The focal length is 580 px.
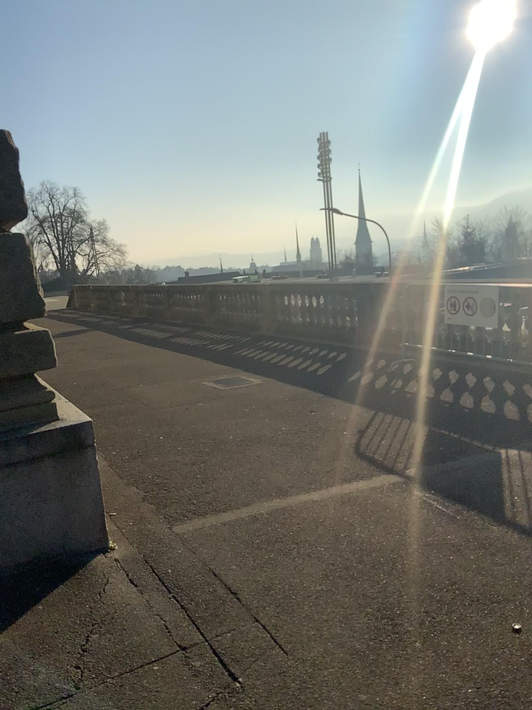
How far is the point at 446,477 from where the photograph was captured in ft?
13.1

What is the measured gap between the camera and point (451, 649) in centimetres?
224

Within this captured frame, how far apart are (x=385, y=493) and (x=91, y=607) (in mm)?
1855

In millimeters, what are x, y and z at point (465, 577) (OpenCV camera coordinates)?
(934, 1067, 2717)

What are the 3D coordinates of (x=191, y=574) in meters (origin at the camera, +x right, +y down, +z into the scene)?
(-0.36, 1.11, 2.85)

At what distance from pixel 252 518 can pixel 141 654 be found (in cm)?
120

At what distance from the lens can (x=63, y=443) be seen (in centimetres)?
302

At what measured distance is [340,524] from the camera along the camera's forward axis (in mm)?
3289

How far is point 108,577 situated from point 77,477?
533 millimetres

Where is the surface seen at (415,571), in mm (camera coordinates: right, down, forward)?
(718, 1065, 2779)

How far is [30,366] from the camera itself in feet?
9.95

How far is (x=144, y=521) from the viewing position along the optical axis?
11.4 ft

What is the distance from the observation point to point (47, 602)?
268 cm

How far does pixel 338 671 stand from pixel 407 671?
0.25 m

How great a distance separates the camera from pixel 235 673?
7.06 feet

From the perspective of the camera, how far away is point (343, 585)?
2.69 m
